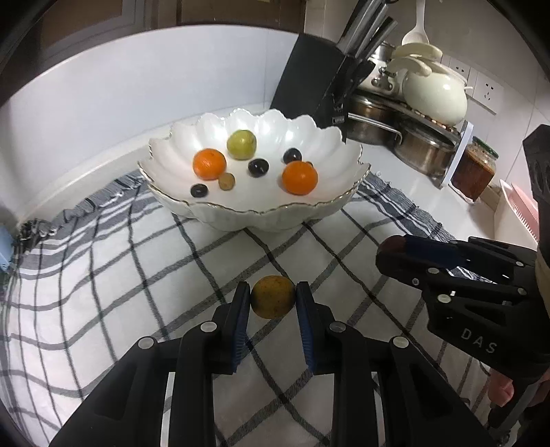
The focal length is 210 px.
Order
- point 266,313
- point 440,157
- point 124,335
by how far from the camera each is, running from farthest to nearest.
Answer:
1. point 440,157
2. point 124,335
3. point 266,313

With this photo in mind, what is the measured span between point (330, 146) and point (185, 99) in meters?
0.273

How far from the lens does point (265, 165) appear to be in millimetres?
282

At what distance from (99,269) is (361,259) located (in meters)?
0.298

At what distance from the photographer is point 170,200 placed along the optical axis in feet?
0.544

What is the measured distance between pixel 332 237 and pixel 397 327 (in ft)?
0.400

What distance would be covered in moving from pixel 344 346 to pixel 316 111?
364 mm

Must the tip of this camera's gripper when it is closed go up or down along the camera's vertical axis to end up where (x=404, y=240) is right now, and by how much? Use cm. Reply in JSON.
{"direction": "up", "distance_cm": 3.0}

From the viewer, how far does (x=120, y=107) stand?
9.08 inches

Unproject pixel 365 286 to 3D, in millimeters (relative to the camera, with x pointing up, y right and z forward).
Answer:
(-53, 93, 192)

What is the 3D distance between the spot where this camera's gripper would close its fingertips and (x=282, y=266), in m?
0.074

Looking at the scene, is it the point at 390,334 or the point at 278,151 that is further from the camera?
the point at 278,151

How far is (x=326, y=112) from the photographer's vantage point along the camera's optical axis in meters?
0.316

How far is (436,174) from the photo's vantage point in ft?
1.251

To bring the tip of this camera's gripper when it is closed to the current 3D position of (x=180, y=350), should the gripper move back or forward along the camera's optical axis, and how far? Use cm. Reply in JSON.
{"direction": "back", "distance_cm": 7.1}

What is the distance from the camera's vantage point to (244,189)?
27.1cm

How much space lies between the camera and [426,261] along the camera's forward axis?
0.347ft

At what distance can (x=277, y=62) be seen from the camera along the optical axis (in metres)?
0.367

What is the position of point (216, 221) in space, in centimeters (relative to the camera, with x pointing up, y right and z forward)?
(1.1, -4.8, 17.7)

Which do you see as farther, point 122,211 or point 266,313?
point 122,211

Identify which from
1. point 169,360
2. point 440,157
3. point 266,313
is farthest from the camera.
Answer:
point 440,157

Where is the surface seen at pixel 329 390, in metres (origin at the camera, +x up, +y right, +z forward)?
(-0.121, 0.044, 0.126)

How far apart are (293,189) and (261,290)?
0.168m

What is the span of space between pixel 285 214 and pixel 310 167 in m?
0.121

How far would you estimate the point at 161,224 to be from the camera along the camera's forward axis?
0.230m

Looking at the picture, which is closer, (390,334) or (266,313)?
(266,313)

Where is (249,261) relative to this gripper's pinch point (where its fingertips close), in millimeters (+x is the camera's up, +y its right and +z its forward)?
(7, -22, 75)
